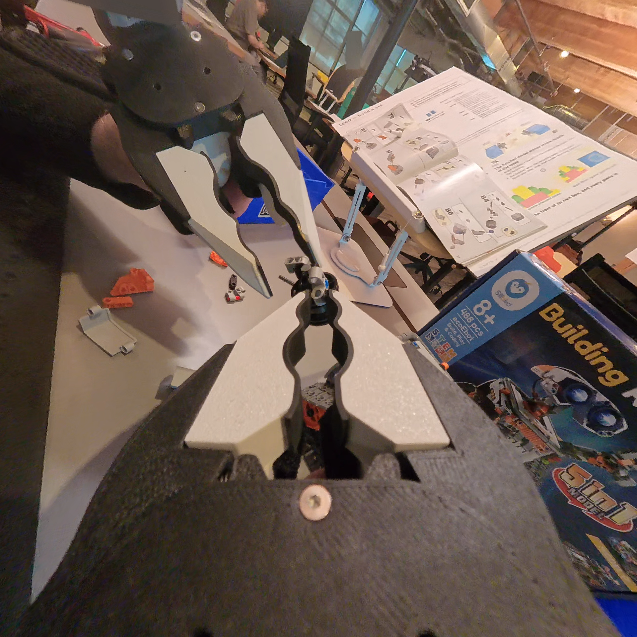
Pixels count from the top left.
camera-nearest of the instruction booklet at <465, 179> and the grey panel at <106, 330>: The grey panel
farther from lens, pixel <98, 107> or pixel <417, 183>: Pixel <417, 183>
pixel <214, 245> depth: 0.16 meters
proximity winner pixel <525, 6> vs pixel <320, 527>: Pixel <320, 527>
pixel <326, 133> distance from lens: 2.67 meters
